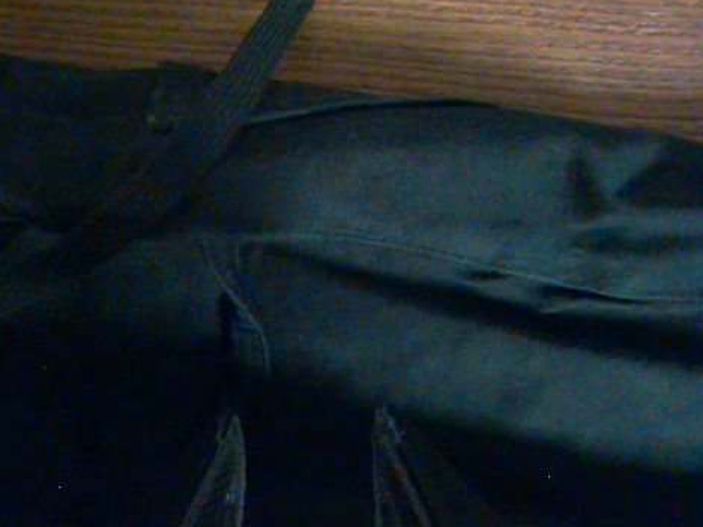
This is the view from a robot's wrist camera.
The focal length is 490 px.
<question>Left or right of the gripper: the narrow black strap at (x=171, y=168)?</question>
<answer>Left.</answer>
<question>In the camera's picture, would you move the gripper up or down to point at the narrow black strap at (x=171, y=168)?</question>
<answer>Up.</answer>
<question>How far are the gripper fingertips from the garment at (x=493, y=269)?</question>
<answer>0.067 m.</answer>
<question>How far ahead of the fingertips is the narrow black strap at (x=171, y=168), measured along the gripper's pointing direction?</question>
<answer>0.031 m.</answer>
